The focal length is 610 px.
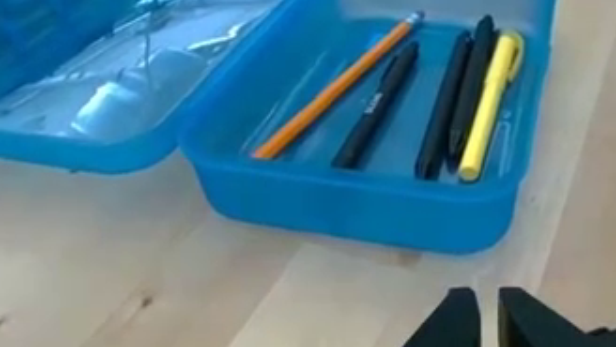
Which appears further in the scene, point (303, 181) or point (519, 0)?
point (519, 0)

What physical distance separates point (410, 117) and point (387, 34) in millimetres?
89

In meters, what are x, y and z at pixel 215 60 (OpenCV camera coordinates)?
(-0.049, -0.062, 0.355)

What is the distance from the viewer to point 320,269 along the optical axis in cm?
23.0

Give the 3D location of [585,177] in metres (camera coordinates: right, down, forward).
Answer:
(0.119, 0.001, 0.247)

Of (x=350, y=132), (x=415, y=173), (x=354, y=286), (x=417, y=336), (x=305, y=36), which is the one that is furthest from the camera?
(x=305, y=36)

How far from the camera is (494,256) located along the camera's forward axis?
221 mm

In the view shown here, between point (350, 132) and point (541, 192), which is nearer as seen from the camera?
point (541, 192)

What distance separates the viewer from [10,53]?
35.0cm

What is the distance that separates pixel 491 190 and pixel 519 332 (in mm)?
128

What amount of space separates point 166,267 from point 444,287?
105mm

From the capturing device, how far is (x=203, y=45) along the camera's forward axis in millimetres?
373

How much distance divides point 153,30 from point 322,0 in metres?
0.108

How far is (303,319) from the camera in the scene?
21.3cm

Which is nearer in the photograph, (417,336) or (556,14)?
(417,336)

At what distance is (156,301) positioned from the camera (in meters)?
0.230

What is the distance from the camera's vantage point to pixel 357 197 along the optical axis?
0.221m

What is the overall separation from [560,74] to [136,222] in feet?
0.730

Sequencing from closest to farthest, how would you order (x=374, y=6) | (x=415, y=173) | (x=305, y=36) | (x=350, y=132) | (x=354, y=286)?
(x=354, y=286) < (x=415, y=173) < (x=350, y=132) < (x=305, y=36) < (x=374, y=6)

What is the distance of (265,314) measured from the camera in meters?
0.218

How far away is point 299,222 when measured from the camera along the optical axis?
9.53 inches

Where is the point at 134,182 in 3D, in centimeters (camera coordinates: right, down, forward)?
(-7.4, 0.5, 28.6)

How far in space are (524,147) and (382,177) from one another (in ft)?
0.182
